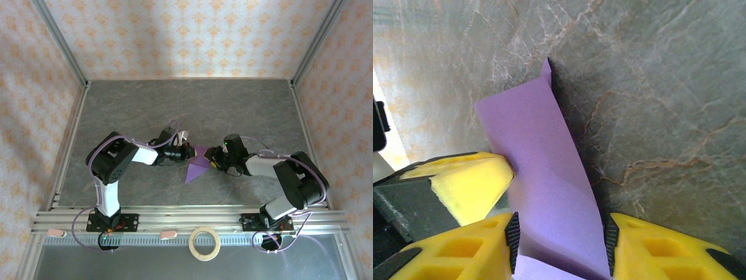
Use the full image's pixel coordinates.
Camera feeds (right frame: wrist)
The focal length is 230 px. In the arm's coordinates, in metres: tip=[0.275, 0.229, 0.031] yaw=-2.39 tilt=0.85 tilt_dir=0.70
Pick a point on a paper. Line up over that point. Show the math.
Paper: at (548, 169)
Spot straight below the gripper: (580, 212)
Offset right in the picture ~ -0.020 m
Offset up in the picture ~ 0.013 m
Picture right, in the arm's axes = (cos(yaw), sin(yaw)) = (cos(-2.39), sin(-2.39)) = (-0.731, -0.683)
Picture up, in the arm's axes = (-sin(yaw), cos(yaw)) = (0.683, -0.731)
Move = offset right * picture right + offset up * picture up = -0.020 * (-0.731, -0.683) + 0.013 * (0.683, -0.731) = (0.023, 0.004) m
New position = tip + move = (0.275, 0.229) + (0.023, 0.004) = (0.298, 0.233) m
Length of the move = sqrt(0.023**2 + 0.004**2) = 0.023 m
Lined up before moving (within 0.02 m)? 0.023 >= 0.02, so no
